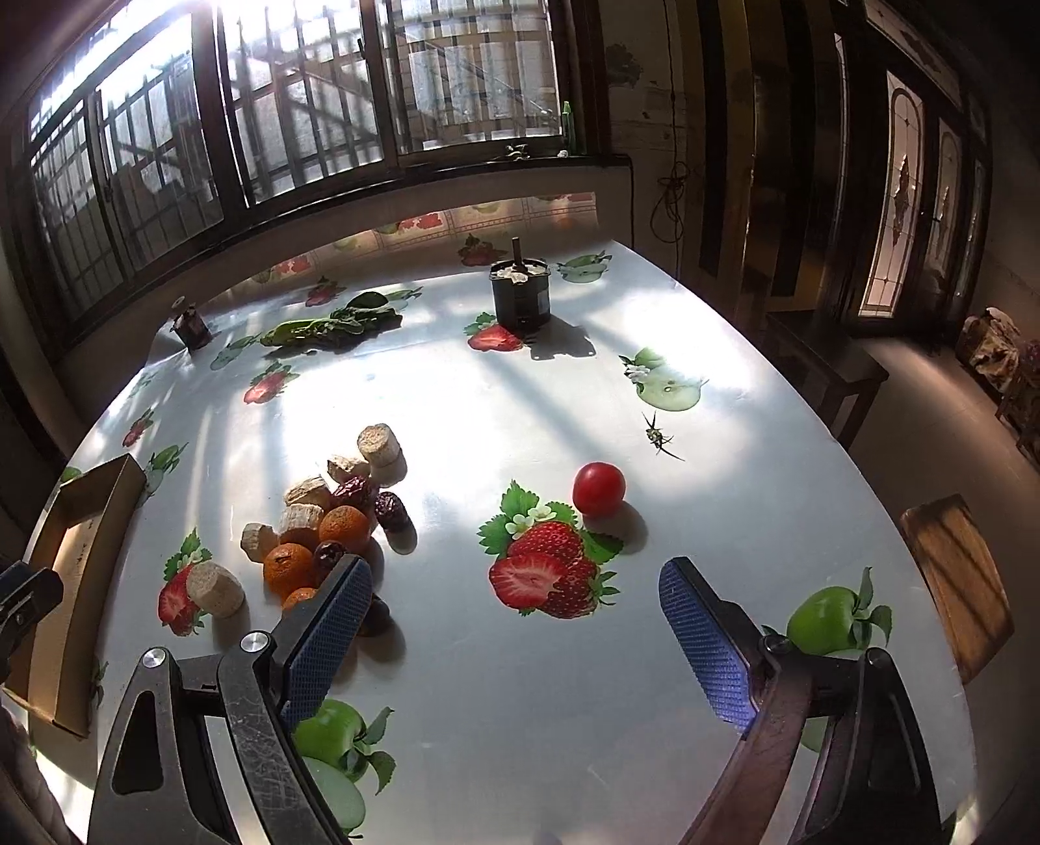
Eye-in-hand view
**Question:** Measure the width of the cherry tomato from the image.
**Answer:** around 3.0 centimeters

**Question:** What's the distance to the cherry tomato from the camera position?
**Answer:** around 21.1 centimeters

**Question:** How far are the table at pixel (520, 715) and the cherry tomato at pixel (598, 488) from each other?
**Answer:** around 12.3 centimeters

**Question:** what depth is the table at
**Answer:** around 15.1 centimeters

